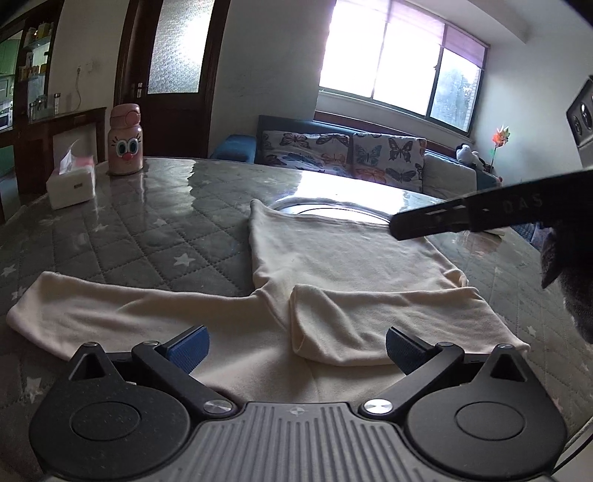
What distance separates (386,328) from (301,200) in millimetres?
312

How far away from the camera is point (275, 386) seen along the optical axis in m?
0.161

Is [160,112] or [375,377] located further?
[160,112]

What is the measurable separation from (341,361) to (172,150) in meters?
2.345

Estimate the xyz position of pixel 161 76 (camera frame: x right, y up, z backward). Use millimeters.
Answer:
(-1196, 1602, -1764)

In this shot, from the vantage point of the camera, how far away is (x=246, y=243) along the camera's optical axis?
324 millimetres

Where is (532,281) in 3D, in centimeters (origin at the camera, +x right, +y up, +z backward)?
(44.6, -4.0, -38.5)

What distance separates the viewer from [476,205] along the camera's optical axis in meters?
0.100

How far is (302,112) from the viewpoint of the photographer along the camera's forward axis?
187.1 cm

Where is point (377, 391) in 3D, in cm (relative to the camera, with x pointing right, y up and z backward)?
(5.4, -8.9, -16.9)

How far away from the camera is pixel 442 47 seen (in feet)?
6.831

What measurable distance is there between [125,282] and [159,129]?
2.257 m

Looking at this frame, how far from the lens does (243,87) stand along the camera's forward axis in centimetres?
170.8

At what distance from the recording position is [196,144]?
200.7 cm

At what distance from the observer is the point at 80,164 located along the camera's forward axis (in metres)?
0.335

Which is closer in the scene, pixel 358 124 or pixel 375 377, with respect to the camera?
pixel 375 377

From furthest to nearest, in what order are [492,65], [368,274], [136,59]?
[492,65]
[136,59]
[368,274]

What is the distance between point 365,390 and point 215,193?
0.392 metres

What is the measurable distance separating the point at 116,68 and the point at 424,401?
255.0 centimetres

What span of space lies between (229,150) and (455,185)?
1790 mm

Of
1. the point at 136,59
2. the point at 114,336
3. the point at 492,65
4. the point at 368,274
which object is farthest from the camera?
the point at 492,65

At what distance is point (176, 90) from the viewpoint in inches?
73.48

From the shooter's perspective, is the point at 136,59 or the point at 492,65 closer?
the point at 136,59
